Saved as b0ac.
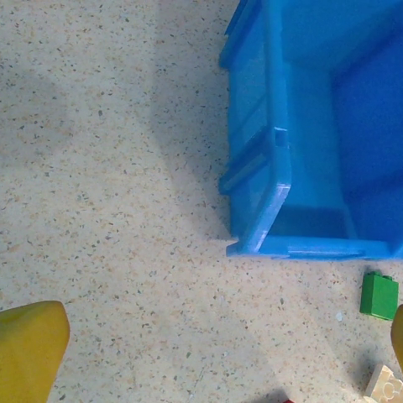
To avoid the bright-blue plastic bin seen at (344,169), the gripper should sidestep left.
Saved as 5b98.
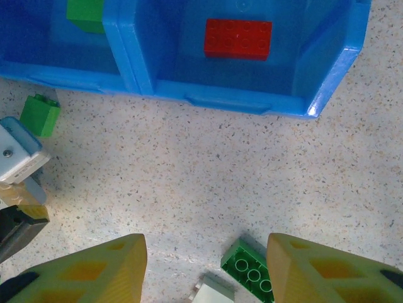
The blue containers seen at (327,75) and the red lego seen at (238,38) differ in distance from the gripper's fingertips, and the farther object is the red lego.
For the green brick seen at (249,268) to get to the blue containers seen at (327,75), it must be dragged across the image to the right.
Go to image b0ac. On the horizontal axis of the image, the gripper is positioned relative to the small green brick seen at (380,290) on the left.
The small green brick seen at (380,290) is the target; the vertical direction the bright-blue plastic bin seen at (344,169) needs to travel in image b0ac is down.
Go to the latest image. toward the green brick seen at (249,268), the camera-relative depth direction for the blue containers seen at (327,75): farther
